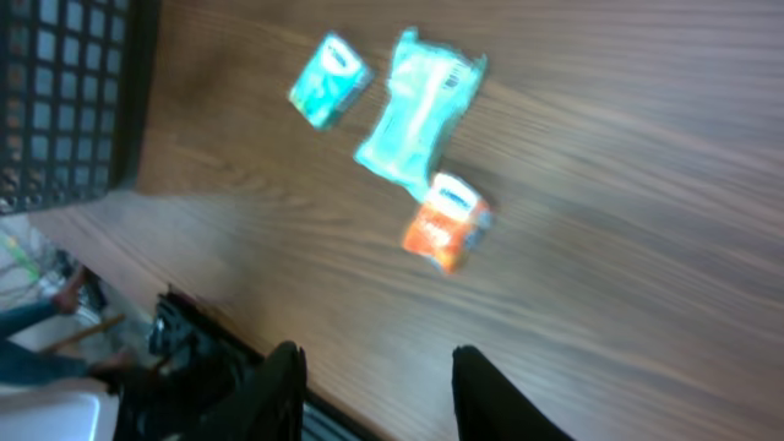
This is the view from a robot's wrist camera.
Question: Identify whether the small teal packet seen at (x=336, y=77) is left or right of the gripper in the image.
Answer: left

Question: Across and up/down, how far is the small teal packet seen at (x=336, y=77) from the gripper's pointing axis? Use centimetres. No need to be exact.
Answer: left 5, then up 4

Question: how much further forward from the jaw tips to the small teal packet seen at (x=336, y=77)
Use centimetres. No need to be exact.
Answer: 30

